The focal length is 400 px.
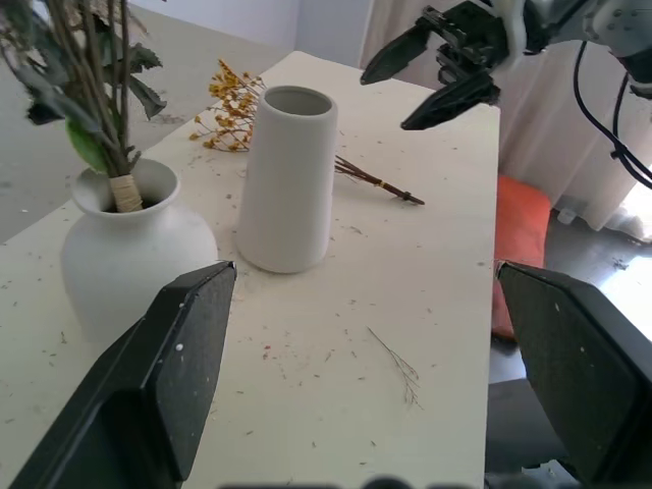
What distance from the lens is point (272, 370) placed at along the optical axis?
0.275 metres

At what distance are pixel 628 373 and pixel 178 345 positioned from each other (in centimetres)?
7.1

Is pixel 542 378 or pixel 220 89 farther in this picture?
pixel 220 89

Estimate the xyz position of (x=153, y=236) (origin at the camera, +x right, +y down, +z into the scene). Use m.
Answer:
(-0.080, -0.005, 0.184)

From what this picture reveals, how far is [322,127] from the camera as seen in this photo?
0.268 metres

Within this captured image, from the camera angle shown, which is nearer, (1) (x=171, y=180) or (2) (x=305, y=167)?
(1) (x=171, y=180)

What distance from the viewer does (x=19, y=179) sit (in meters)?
0.376

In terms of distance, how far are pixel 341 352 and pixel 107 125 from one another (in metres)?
0.208

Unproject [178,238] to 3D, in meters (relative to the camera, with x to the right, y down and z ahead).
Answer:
(-0.072, -0.004, 0.195)

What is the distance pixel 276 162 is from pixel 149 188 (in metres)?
0.096

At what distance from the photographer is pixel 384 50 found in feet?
1.210

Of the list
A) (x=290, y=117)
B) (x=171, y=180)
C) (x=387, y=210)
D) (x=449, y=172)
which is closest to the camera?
(x=171, y=180)

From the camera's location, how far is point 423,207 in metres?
0.446

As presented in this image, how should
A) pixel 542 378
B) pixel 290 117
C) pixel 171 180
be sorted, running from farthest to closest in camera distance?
1. pixel 290 117
2. pixel 171 180
3. pixel 542 378

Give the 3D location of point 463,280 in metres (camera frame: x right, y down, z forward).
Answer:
(0.126, 0.031, 0.371)

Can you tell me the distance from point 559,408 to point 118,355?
8.2cm

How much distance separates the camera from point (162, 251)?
18.7cm

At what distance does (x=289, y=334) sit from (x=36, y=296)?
186 mm

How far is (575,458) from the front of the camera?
0.240 feet

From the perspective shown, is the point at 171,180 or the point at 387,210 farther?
the point at 387,210

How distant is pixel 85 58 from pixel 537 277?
17.3cm

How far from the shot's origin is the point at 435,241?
1.332 ft

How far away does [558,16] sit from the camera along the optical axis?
0.318 m
